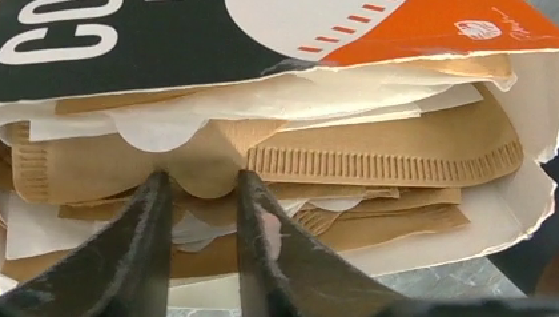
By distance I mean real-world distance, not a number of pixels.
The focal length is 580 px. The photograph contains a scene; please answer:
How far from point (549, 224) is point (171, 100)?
0.183 metres

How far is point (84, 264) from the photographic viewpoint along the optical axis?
86 millimetres

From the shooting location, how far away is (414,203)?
0.152 metres

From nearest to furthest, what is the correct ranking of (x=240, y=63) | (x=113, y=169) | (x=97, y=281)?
(x=97, y=281), (x=240, y=63), (x=113, y=169)

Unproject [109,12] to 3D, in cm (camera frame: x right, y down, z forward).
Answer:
(-4.1, -3.5, 13.3)

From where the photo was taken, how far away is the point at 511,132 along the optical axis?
0.148 metres

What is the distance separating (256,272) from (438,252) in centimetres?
6.8

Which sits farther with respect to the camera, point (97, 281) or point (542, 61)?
point (542, 61)

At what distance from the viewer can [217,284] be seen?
14.0 centimetres

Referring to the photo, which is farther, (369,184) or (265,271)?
(369,184)

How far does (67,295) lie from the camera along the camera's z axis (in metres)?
0.072

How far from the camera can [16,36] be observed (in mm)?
122

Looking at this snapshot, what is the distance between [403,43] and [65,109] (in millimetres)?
70

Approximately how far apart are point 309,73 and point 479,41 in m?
0.034

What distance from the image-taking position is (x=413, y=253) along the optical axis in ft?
0.484

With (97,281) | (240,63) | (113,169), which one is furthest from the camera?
(113,169)

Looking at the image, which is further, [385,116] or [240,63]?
[385,116]

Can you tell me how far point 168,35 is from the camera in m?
0.123

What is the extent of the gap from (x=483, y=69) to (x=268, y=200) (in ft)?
0.187

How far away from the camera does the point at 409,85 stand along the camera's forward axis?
13.4cm

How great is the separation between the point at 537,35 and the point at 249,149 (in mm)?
65

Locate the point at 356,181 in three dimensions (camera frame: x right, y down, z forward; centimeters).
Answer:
(1.8, 0.5, 14.4)

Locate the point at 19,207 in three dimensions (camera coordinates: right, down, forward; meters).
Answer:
(-0.065, 0.012, 0.137)
